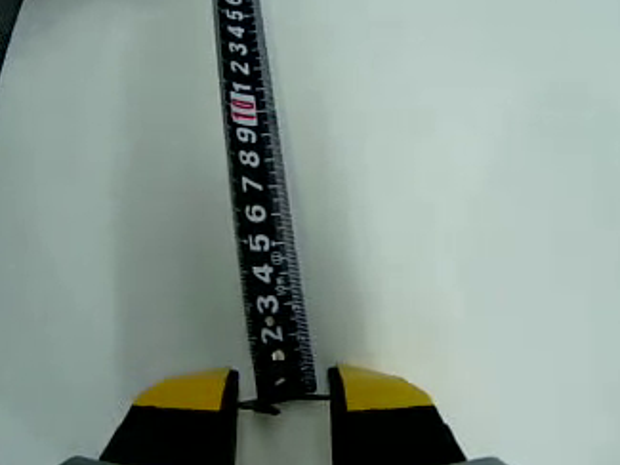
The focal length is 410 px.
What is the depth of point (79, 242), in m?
0.17
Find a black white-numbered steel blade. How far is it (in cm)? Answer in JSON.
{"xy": [279, 336], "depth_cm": 12.2}
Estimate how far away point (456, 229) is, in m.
0.13
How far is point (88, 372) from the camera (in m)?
0.15
